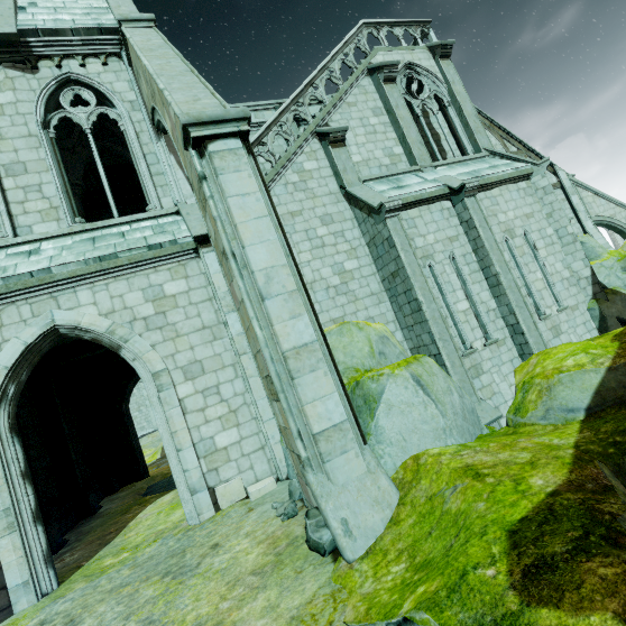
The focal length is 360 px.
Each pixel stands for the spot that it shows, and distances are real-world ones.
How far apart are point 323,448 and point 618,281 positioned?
47.3 feet

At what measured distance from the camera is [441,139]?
683 inches

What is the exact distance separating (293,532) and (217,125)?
19.1 ft

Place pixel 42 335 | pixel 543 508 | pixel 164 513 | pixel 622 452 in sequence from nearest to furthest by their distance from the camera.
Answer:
pixel 543 508
pixel 622 452
pixel 42 335
pixel 164 513

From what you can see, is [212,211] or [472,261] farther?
[472,261]

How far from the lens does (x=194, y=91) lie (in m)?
5.98

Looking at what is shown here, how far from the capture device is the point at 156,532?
27.2ft

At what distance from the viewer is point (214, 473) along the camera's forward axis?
25.8ft

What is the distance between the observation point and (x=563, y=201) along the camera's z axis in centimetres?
1966

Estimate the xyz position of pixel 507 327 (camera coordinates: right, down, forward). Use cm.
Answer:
(625, 44, 1128)

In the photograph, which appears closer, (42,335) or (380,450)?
(380,450)

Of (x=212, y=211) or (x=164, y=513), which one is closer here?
(x=212, y=211)

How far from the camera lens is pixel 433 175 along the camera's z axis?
1231cm

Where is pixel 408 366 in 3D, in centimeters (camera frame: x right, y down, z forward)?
(152, 83, 561)

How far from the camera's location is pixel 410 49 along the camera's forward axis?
1417cm

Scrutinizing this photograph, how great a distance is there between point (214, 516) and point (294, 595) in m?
4.33

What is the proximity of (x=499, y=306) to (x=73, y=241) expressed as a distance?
12.0 meters

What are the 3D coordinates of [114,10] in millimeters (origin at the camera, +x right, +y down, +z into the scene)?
(-5733, -8789, 10507)

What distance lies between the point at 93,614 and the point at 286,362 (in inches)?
181

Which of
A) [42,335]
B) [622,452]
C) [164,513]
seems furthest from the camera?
[164,513]

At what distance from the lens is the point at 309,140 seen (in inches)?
475

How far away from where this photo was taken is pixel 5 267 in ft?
25.3

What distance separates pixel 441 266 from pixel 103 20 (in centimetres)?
1203
